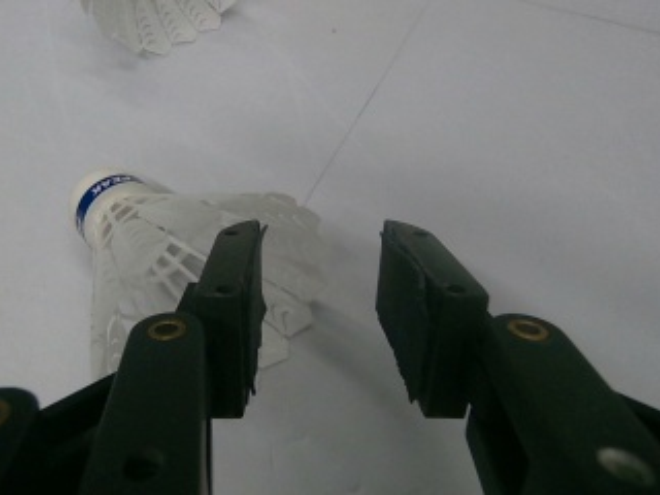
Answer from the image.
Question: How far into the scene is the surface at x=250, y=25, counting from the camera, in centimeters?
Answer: About 18 centimeters from the camera.

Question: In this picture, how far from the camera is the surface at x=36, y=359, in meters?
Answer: Approximately 0.13 meters.

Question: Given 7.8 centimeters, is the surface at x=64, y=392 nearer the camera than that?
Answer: No.

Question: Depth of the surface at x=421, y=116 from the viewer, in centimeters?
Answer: 16 centimeters.

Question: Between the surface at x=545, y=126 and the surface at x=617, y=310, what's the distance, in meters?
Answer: Best guess: 0.06 meters.

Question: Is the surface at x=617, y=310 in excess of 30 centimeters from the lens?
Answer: No.

